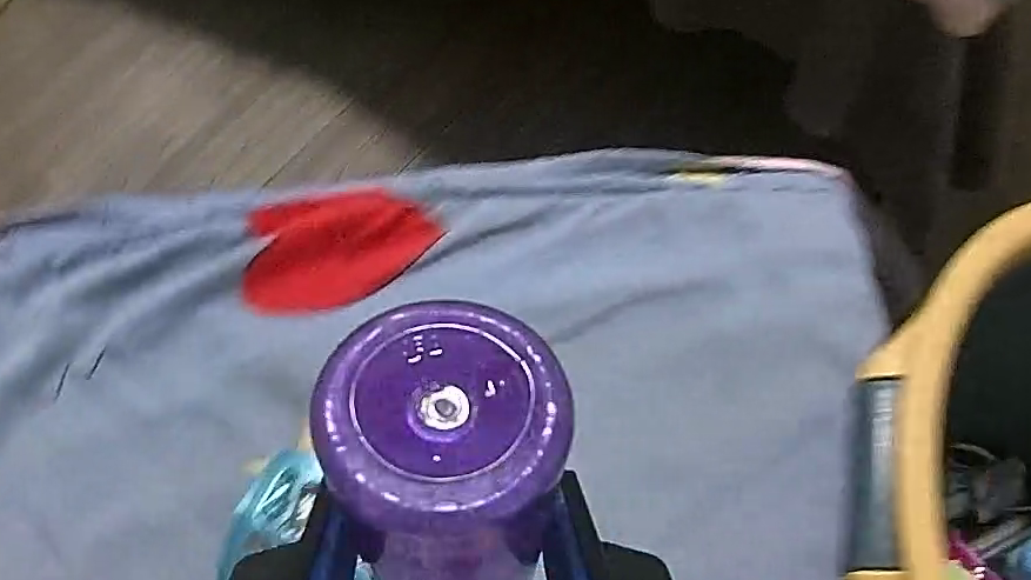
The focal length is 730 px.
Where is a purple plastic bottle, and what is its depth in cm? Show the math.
Position in the image: (443, 404)
Edges: (352, 519), (571, 411)
Size in pixels = √((571 − 352)² + (519 − 411)²) = 244 px
Real size ≈ 3.2 cm
Depth = focal length × real size ÷ size in pixels = 730 × 3.2 ÷ 244 = 9.6 cm
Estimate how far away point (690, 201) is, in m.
0.288
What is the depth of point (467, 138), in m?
0.679
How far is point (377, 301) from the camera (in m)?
0.302
